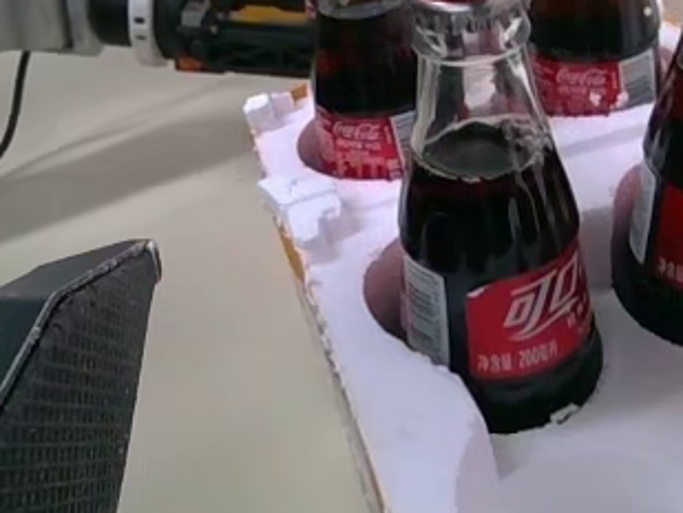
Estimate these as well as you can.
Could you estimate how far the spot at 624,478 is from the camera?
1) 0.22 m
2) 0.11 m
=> 1
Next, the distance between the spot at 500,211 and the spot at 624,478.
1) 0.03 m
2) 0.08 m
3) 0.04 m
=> 2
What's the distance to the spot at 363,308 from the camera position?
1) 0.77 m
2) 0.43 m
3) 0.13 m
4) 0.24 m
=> 4
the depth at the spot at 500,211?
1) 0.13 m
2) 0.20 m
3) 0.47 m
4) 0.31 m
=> 2
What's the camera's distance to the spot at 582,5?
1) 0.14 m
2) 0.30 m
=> 2
